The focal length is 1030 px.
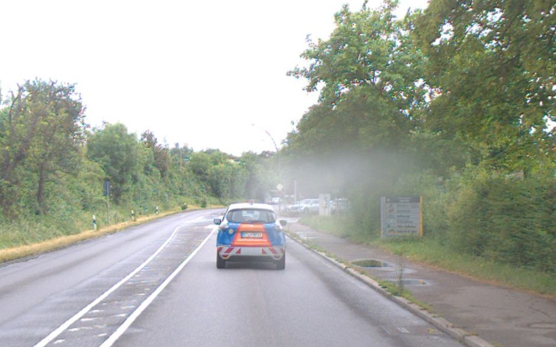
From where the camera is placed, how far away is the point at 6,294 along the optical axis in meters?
18.2

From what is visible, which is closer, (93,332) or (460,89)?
(93,332)

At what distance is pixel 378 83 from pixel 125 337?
31.2 meters

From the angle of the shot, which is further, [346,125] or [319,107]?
[346,125]

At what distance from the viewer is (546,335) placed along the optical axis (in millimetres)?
11755

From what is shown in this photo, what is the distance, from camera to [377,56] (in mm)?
42159

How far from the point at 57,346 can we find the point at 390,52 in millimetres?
33147

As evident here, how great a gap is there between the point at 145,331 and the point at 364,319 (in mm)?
3237

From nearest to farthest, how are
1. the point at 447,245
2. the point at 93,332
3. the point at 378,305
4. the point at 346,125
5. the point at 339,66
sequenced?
the point at 93,332, the point at 378,305, the point at 447,245, the point at 339,66, the point at 346,125

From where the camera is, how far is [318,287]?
1916cm

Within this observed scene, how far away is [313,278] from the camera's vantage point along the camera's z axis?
2164 centimetres

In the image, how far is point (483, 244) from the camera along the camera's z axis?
2742 centimetres

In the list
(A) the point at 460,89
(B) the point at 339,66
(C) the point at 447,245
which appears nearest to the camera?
(A) the point at 460,89

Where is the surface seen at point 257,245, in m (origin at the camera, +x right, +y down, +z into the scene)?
(-0.50, 1.62, 24.39)

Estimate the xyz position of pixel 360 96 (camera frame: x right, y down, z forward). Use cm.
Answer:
(334, -295, 4222)

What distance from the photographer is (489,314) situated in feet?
45.5

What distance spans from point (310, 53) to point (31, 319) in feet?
104

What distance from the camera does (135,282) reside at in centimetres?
2017

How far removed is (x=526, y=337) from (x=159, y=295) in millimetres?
7341

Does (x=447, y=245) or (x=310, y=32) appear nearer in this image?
(x=447, y=245)

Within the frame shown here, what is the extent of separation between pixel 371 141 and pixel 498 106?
17721 mm

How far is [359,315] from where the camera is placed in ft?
47.3

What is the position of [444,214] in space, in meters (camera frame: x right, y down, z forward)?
(5.16, 1.20, 31.98)
